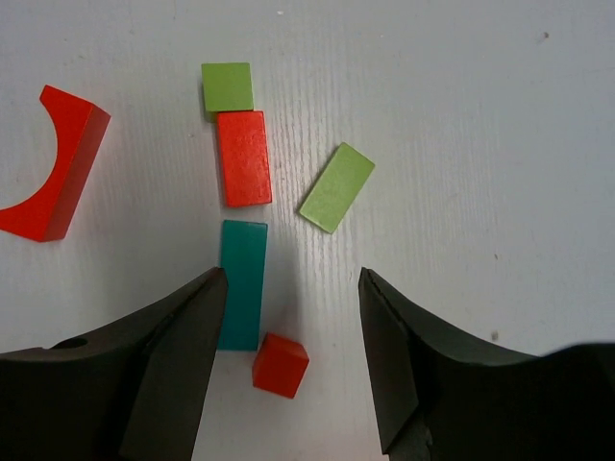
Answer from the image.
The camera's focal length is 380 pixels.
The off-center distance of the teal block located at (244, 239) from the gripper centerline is 3.0 centimetres left.
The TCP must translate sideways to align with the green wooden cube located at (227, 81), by 3.7 centimetres left.
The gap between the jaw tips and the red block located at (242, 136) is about 9.0 centimetres.
